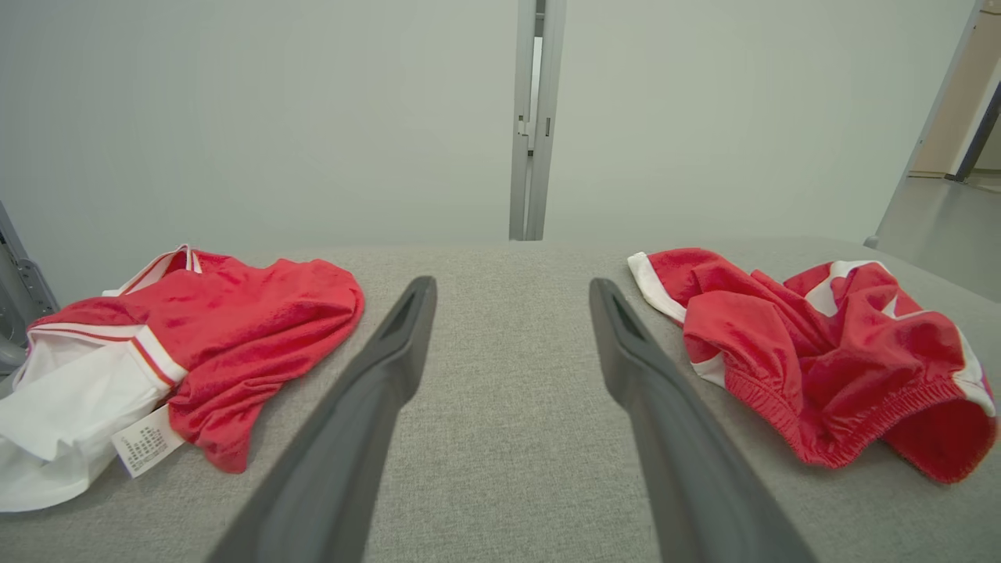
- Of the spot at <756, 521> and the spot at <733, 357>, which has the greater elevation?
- The one that's higher is the spot at <756, 521>.
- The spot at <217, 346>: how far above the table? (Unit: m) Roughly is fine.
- The spot at <217, 346> is 0.04 metres above the table.
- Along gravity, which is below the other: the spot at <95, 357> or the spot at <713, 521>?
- The one that's lower is the spot at <95, 357>.
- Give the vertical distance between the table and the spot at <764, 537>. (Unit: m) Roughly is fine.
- Relative to the table, the height of the spot at <764, 537> is 0.17 metres.
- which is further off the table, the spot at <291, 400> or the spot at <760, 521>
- The one that's higher is the spot at <760, 521>.
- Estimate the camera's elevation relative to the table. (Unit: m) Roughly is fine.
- The camera is 0.22 metres above the table.
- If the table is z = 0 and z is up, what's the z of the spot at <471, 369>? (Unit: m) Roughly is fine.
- The spot at <471, 369> is 0.00 metres above the table.
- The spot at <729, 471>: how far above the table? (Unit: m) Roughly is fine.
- Measured up from the table, the spot at <729, 471> is at 0.17 metres.
